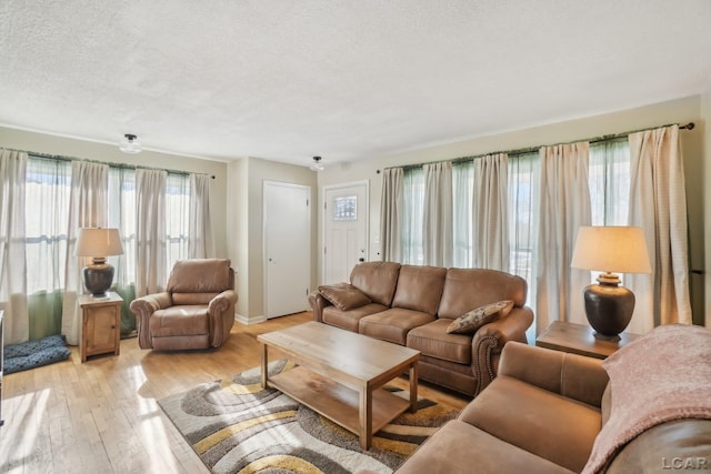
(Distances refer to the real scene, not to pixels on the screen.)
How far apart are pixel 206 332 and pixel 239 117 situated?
7.38 ft

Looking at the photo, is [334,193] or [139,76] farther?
[334,193]

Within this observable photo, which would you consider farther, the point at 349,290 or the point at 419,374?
the point at 349,290

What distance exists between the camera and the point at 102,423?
2152mm

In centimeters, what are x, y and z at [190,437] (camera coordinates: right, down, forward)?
(-104, 127, 199)

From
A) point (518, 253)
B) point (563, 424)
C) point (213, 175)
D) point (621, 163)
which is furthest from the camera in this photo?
point (213, 175)

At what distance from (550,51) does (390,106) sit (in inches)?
47.4

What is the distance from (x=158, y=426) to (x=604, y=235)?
3325 mm

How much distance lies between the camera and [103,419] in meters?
2.20

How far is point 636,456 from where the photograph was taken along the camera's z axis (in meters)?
0.75

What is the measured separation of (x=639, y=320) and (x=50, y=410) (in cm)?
460

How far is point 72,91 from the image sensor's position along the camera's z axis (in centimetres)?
242

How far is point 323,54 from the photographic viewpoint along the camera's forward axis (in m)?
1.91

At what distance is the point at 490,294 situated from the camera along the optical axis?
299 cm

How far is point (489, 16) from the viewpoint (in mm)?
1561

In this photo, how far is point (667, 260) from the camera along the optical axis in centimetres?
245

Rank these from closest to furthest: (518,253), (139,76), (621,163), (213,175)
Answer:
(139,76) → (621,163) → (518,253) → (213,175)

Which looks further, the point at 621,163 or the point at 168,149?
the point at 168,149

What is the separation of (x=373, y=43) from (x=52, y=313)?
14.5 feet

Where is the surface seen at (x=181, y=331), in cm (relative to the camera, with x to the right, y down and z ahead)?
(-184, 100, 333)

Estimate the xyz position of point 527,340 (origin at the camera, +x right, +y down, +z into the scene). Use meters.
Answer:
(1.63, 0.98, 2.99)

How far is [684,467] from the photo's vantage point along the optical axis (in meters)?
0.61

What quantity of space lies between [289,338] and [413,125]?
93.5 inches
